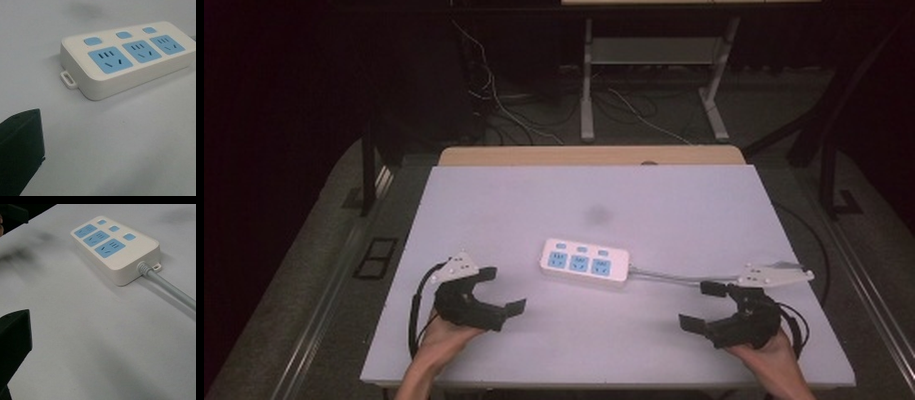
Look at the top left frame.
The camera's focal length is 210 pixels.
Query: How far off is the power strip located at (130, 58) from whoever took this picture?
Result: about 0.211 m
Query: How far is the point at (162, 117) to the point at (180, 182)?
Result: about 0.066 m
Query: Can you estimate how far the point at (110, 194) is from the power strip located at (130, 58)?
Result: about 0.131 m
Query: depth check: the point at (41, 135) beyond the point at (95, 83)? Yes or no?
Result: no
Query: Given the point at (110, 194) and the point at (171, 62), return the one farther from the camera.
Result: the point at (171, 62)
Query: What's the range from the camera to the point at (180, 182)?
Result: about 0.156 m
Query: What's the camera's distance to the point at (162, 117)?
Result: about 0.200 m
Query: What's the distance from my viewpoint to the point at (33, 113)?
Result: about 0.087 m
